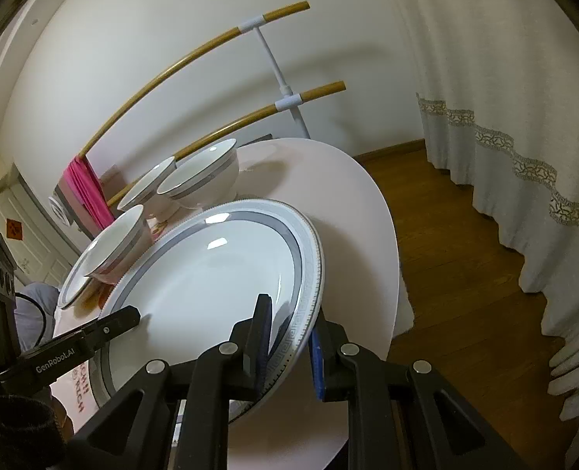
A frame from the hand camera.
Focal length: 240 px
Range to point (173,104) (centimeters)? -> 130.2 cm
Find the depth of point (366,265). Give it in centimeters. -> 15.4 cm
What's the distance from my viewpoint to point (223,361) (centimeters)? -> 6.6 cm
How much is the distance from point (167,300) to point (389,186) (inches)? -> 52.9 in
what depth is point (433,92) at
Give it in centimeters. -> 87.8 cm
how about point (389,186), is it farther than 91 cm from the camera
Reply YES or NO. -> YES
